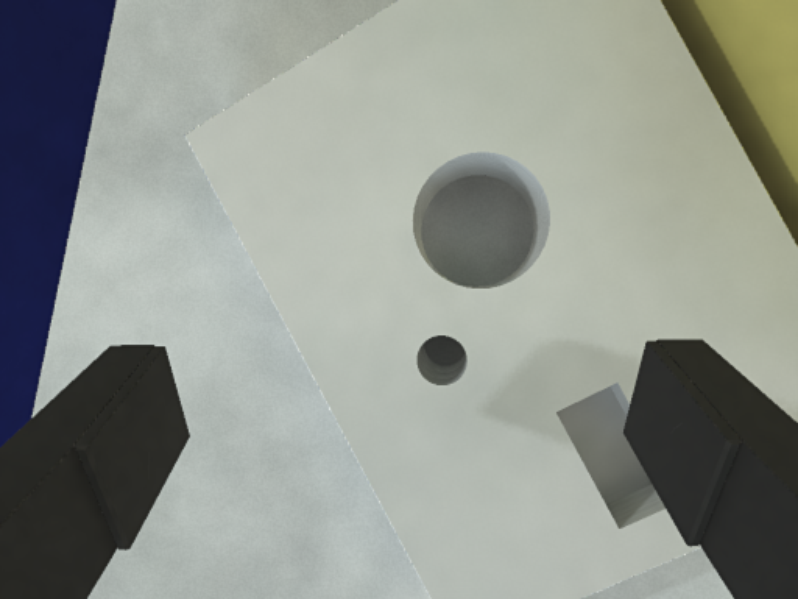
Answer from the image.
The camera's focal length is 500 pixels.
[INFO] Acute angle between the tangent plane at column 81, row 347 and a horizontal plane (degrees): 0 degrees
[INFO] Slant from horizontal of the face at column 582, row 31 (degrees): 0 degrees
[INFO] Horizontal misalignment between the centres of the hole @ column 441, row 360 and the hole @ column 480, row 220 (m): 0.040 m
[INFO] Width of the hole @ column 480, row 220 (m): 0.037 m
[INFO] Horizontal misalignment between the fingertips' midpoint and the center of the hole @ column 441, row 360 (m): 0.006 m
